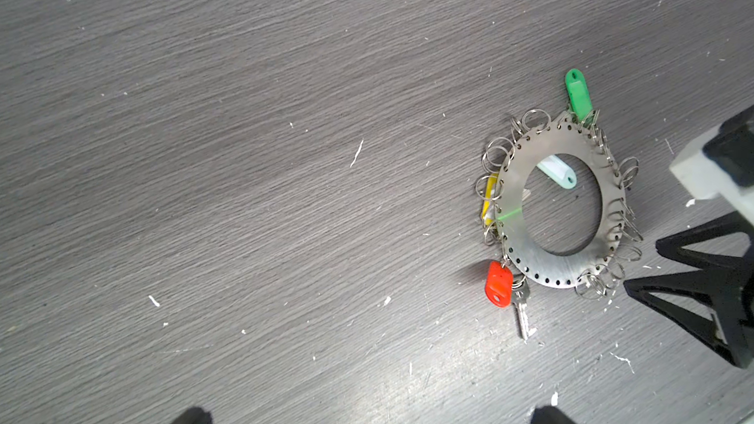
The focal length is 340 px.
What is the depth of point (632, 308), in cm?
32.0
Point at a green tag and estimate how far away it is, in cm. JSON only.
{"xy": [579, 92], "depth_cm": 30.9}
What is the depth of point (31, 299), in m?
0.235
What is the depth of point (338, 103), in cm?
27.7
